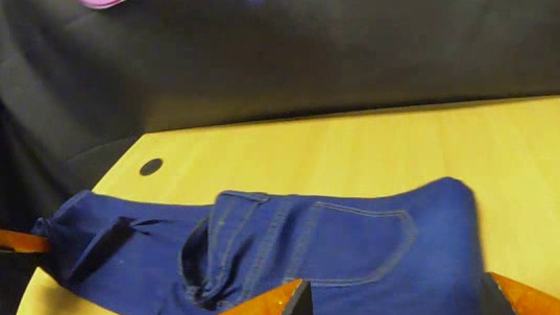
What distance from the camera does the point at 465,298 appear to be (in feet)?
0.700

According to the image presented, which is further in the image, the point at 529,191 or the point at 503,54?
the point at 503,54

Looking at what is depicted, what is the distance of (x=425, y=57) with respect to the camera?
469 millimetres

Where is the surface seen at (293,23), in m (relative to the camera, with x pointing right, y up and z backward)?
(0.009, 0.235, -0.488)

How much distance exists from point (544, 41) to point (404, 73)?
0.253 meters

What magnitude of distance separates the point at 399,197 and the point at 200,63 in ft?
1.455

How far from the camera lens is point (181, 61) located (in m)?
0.590

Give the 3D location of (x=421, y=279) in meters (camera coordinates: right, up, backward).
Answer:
(0.110, -0.117, -0.242)

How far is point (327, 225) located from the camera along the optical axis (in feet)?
1.112

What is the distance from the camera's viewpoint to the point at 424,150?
44.9 centimetres

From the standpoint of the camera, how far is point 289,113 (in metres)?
0.626

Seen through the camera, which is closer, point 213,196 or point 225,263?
point 225,263

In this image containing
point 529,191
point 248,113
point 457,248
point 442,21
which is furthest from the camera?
point 248,113

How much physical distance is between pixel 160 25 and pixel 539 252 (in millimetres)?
681

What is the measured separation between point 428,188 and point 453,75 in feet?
0.886

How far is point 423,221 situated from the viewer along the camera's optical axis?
11.38 inches

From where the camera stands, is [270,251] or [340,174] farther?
[340,174]

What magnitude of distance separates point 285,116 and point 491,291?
55.4cm

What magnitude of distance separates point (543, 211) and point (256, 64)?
506 millimetres

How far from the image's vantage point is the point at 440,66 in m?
0.471

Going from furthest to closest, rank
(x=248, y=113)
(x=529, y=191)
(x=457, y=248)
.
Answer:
(x=248, y=113)
(x=529, y=191)
(x=457, y=248)

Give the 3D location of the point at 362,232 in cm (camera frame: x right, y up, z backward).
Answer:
(7.8, -8.5, -31.7)

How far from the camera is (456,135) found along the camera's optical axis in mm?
454
